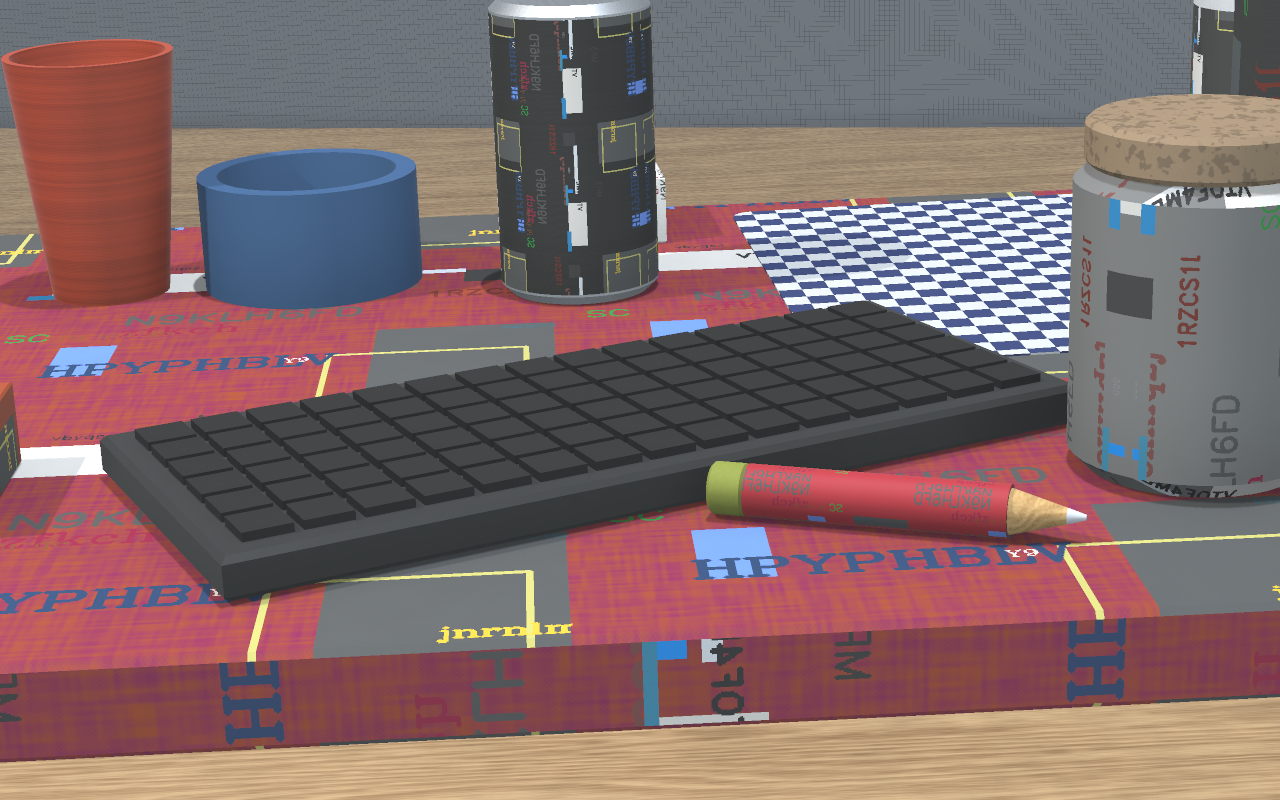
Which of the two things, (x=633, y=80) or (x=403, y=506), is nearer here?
(x=403, y=506)

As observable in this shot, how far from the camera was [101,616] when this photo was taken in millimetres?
671

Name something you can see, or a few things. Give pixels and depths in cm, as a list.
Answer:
- cup [98,163]: 96.7 cm
- can [574,148]: 94.6 cm

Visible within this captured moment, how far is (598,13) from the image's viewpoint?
93.3 cm

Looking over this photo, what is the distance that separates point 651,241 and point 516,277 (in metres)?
0.058

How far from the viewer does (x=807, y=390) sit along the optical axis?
79.2 cm

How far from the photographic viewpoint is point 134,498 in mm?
751

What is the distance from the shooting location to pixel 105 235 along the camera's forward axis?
979 mm

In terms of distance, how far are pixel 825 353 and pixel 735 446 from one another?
95 millimetres

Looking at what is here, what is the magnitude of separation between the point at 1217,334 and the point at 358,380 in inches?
12.80

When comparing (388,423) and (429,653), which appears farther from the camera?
(388,423)

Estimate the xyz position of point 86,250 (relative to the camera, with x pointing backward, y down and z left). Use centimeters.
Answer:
(-98.1, -6.2, 22.9)

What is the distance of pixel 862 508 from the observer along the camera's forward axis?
710 mm

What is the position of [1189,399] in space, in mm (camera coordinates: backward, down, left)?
(-719, 0, -167)

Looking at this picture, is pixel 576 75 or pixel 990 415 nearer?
pixel 990 415

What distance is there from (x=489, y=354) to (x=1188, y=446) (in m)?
0.292

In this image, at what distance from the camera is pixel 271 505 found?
70.4cm

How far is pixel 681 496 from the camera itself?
0.737 m
